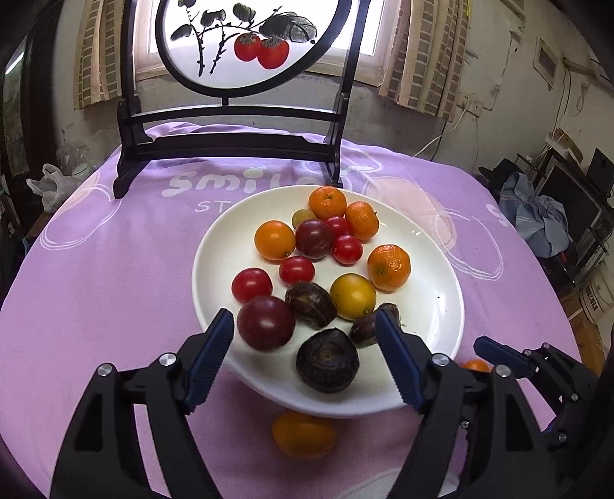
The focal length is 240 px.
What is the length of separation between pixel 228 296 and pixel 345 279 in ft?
0.320

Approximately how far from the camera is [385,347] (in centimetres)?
9.8

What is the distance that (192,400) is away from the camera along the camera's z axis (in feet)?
0.202

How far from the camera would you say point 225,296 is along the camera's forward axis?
18.8 cm

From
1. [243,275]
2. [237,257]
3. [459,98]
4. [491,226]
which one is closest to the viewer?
[243,275]

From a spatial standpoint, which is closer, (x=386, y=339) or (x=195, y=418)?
(x=386, y=339)

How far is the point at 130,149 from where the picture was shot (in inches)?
11.14

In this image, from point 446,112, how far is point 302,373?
0.989m

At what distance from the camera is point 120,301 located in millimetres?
171

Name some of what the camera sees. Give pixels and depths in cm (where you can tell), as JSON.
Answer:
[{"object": "round painted screen", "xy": [225, 84], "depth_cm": 25.5}, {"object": "white plate", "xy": [429, 310], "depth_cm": 20.8}, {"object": "blue cloth", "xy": [537, 218]}]

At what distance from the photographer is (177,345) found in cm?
16.0

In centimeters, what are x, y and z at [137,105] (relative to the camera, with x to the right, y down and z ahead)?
(-27.5, -24.4, 26.0)

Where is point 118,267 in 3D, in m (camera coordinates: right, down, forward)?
(-0.196, 0.016, 0.192)

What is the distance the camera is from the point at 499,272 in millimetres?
268

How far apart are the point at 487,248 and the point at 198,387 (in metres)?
0.414

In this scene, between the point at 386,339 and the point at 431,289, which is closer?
the point at 386,339

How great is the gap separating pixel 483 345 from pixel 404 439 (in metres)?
0.096

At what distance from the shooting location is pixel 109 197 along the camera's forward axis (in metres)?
0.272
